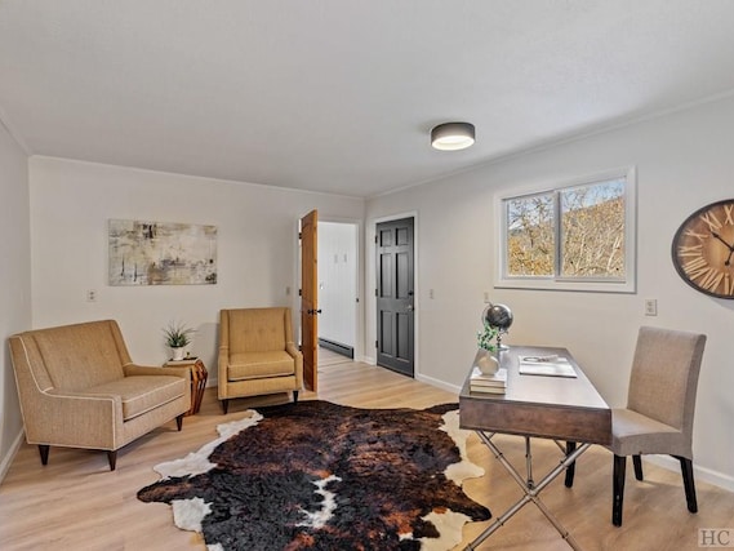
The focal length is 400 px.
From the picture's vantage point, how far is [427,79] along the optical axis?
2.28 meters

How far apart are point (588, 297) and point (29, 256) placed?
492 cm

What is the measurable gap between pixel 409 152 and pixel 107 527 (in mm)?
3415

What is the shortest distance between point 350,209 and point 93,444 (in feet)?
13.1

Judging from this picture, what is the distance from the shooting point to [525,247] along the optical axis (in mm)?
3782

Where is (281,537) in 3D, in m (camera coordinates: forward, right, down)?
(2.01, -0.43, 1.31)

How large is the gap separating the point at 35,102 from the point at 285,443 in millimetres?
2908

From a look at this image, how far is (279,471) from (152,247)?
2.91m

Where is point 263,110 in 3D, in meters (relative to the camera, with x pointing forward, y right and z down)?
(2.72, -0.70, -1.12)

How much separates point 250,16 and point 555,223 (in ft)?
9.54

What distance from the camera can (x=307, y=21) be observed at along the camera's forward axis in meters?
1.75

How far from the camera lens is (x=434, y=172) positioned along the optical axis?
14.4ft

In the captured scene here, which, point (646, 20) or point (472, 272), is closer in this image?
point (646, 20)

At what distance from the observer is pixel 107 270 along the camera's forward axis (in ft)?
13.5

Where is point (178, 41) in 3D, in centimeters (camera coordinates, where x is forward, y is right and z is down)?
(192, -90, -112)

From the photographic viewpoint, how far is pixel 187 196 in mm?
4557

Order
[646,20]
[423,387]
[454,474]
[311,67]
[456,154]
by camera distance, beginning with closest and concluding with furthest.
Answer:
[646,20], [311,67], [454,474], [456,154], [423,387]

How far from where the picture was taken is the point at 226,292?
189 inches

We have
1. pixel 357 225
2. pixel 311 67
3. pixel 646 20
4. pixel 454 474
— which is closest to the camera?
pixel 646 20

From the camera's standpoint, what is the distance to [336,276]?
6.69 m

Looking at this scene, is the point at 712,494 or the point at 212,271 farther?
the point at 212,271

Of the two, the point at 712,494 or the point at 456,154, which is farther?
the point at 456,154

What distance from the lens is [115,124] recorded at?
9.77ft
